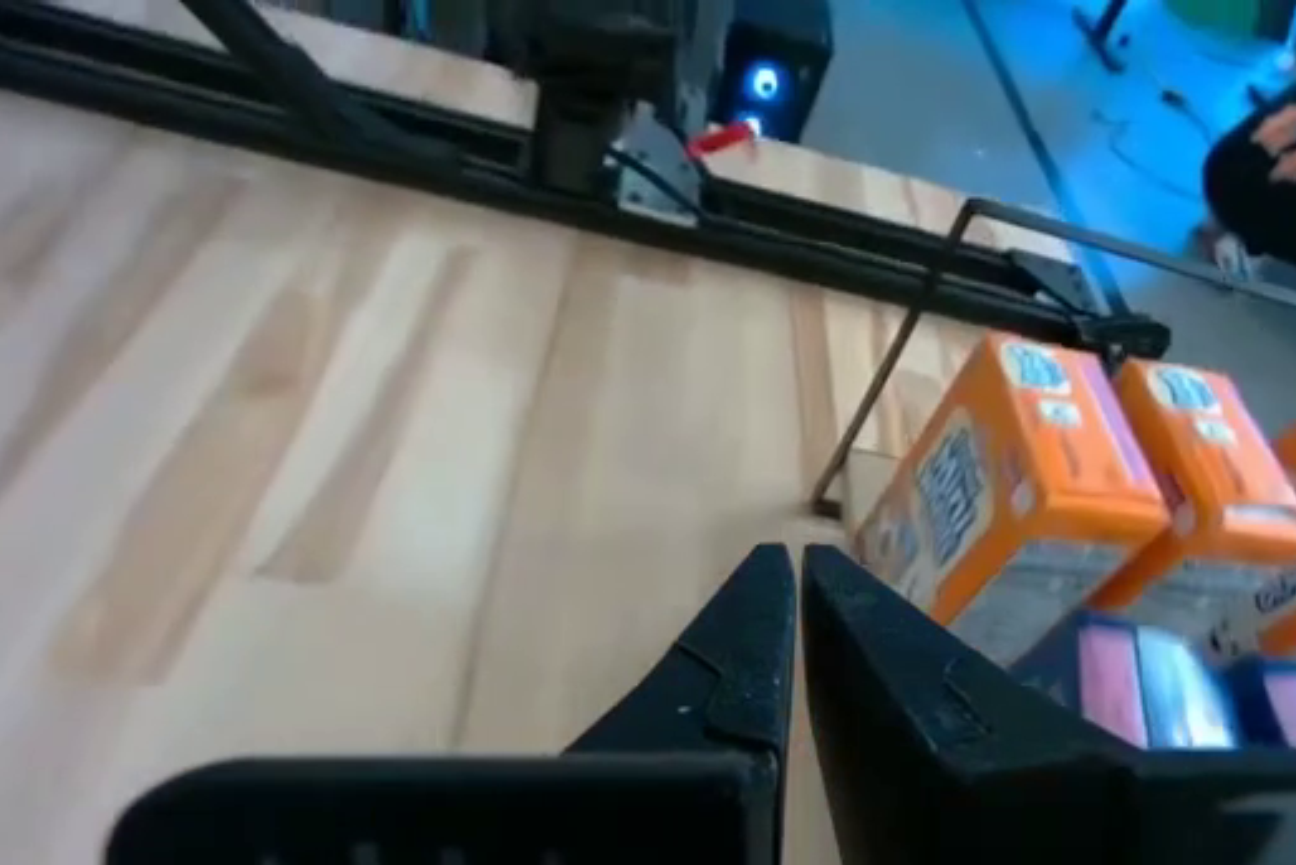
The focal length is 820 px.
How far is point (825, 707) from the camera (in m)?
0.089
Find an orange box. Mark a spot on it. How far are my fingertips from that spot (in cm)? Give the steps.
Where the fingertips would meet: at (815, 589), depth ≈ 10.9 cm
Orange box: at (1022, 505), depth ≈ 23.1 cm
Forward = object depth - fingertip depth = 23.1 - 10.9 = 12.2 cm
Right of the fingertips ≈ 7.0 cm
Down from the fingertips ≈ -0.3 cm
Straight-line distance = √(forward² + right² + down²) = √(12.2² + 7.0² + (-0.3)²) = 14.1 cm
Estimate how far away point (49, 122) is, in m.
0.464
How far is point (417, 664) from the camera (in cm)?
31.3
